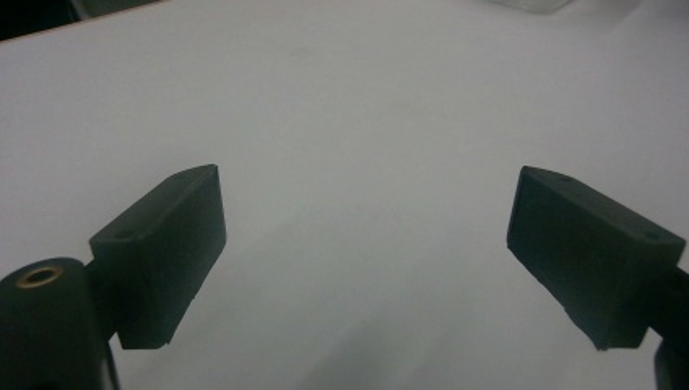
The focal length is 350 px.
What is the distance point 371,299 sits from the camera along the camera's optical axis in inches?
5.88

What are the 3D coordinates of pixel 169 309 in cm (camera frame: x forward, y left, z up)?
(7.3, 3.7, -2.4)

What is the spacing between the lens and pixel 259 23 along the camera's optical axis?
13.94 inches

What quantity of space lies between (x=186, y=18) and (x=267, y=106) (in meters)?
0.197

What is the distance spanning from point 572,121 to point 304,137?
7.18 inches

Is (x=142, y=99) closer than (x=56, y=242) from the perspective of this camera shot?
No

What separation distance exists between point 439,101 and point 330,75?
0.089 m

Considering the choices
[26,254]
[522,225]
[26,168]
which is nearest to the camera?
[522,225]

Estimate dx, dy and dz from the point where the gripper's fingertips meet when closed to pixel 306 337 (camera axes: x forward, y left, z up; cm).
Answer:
(2.7, 2.5, -5.4)

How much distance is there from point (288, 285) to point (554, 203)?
0.358 ft

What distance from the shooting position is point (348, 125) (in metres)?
0.236

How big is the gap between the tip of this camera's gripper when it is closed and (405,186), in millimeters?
88

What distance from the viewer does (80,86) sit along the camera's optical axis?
0.888 ft

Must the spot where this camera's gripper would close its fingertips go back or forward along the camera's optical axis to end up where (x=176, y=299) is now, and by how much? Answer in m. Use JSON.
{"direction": "back", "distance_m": 0.035}

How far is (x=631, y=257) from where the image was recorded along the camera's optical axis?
0.215ft

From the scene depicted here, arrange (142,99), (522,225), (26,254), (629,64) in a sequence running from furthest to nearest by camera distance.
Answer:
(629,64) > (142,99) > (26,254) > (522,225)

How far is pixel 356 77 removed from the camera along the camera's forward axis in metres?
0.280

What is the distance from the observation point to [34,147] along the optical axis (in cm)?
22.0

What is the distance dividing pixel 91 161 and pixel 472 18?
14.23 inches

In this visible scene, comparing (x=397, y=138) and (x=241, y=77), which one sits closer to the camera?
(x=397, y=138)

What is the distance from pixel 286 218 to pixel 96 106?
0.182 meters

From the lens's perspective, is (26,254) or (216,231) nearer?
(216,231)

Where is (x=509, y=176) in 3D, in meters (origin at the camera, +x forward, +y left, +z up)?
(0.202, -0.094, 0.011)

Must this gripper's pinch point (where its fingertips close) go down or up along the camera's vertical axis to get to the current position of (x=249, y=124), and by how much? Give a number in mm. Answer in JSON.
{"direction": "up", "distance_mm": 50}

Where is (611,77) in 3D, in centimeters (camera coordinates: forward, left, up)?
(28.1, -21.5, 9.5)

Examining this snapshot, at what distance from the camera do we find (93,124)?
237 mm

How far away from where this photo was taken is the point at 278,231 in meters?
0.174
